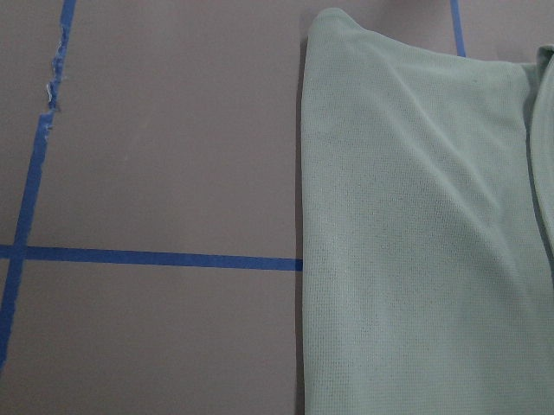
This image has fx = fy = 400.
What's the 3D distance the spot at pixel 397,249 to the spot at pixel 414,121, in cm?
13.4 centimetres

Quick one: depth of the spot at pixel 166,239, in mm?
316 millimetres

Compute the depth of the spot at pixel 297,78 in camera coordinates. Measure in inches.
15.2 inches

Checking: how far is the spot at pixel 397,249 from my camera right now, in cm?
35.0 centimetres

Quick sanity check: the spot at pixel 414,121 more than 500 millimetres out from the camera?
no

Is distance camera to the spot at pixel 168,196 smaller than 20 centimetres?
no

